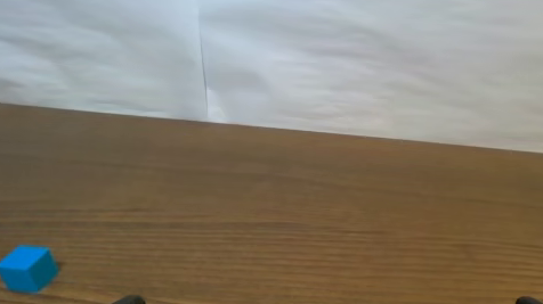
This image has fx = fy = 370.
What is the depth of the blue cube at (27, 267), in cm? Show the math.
Actual size: about 4.1 cm
Edges: (14, 248), (42, 289)
Apparent size = sqrt((42 - 14)^2 + (289 - 248)^2) = 50 px
Depth = focal length * actual size / apparent size = 370 * 4.1 / 50 = 30.3 cm
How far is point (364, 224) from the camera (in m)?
0.42
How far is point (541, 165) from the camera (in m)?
0.58
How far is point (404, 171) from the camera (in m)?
0.53
